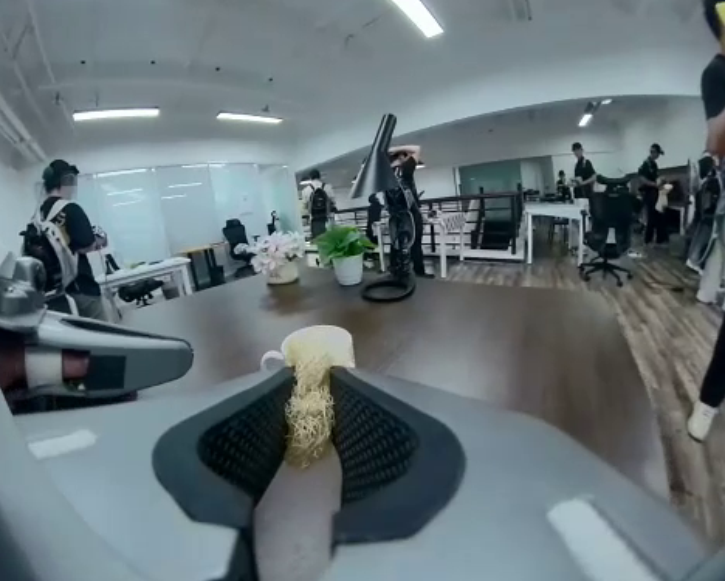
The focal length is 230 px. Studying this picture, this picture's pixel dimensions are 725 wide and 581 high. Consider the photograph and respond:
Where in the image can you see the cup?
[315,338]

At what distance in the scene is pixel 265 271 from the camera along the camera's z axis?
0.746 m

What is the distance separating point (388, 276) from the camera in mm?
754

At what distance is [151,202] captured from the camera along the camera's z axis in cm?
286.6

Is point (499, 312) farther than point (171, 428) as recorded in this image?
Yes

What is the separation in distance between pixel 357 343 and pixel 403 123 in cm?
384.7

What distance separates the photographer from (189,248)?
11.492 feet

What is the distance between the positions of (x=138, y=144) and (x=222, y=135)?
166.3cm

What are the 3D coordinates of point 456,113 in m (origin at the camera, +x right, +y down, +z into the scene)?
(1.416, -2.378, 2.694)

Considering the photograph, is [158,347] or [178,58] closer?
[158,347]

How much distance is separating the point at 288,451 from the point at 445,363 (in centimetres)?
30.1

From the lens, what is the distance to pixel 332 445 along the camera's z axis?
109 millimetres

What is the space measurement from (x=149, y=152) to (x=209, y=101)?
1.471m

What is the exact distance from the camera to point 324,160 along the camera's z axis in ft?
13.744

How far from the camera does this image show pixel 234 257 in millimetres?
3989

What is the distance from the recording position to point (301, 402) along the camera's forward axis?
0.339 feet

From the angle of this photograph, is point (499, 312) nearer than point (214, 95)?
Yes

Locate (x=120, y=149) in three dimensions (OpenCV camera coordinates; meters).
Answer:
(-3.994, -2.265, 2.182)

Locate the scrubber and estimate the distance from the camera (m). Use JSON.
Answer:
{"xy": [309, 415], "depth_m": 0.102}
